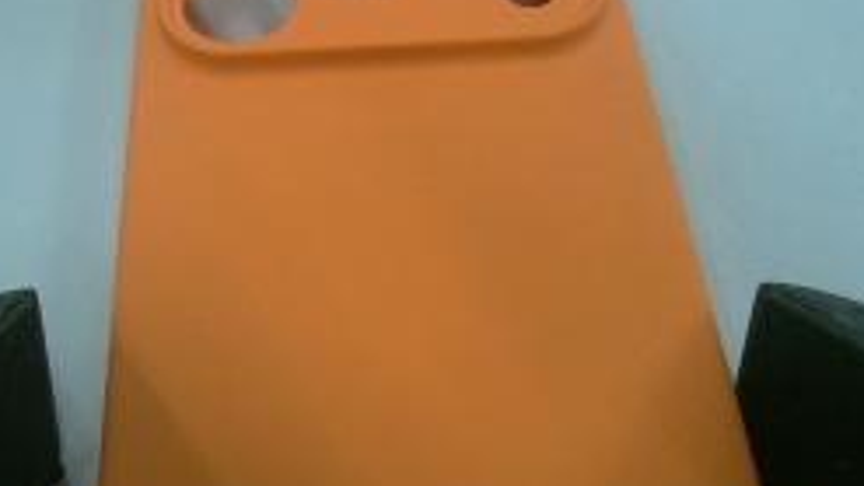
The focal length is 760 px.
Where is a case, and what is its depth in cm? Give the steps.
Pixel: (404, 375)
Edge pixels: (113, 339), (718, 339)
Span in the image = 718 - 113 = 605 px
True span: about 6.8 cm
Distance = focal length * true span / span in the image = 760 * 6.8 / 605 = 8.5 cm
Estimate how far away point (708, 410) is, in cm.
8.2
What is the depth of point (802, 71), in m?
0.124
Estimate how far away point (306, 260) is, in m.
0.099
